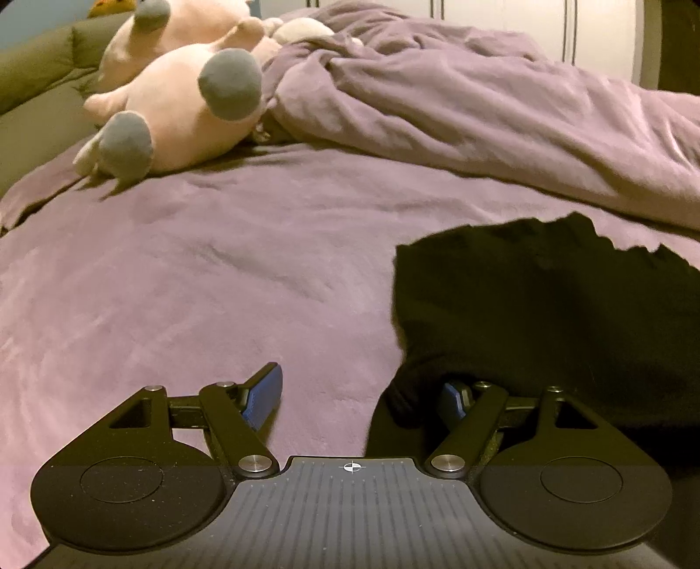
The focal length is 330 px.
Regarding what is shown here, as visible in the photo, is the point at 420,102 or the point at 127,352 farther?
the point at 420,102

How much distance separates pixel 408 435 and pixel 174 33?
0.664 metres

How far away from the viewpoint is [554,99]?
34.6 cm

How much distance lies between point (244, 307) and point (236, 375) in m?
0.058

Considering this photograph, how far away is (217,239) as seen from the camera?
28.4cm

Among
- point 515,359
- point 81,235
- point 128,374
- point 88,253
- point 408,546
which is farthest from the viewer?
point 81,235

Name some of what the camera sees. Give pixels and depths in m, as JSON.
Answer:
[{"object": "black garment", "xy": [547, 307], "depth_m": 0.188}, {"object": "purple bed", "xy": [197, 272], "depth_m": 0.255}]

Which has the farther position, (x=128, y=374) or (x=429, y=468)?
(x=128, y=374)

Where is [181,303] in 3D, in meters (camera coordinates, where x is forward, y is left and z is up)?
(0.226, 0.129, -0.012)

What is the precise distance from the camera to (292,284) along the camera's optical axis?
24.1 centimetres

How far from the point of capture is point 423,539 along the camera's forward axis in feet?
0.137

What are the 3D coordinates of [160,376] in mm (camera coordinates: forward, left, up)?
(176, 120, -55)

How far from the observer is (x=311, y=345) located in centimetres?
19.7

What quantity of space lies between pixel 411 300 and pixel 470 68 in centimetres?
41.2

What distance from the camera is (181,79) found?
0.392 meters

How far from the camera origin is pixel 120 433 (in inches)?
2.38

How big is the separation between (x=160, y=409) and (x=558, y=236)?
0.298 m

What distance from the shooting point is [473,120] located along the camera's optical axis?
0.368m
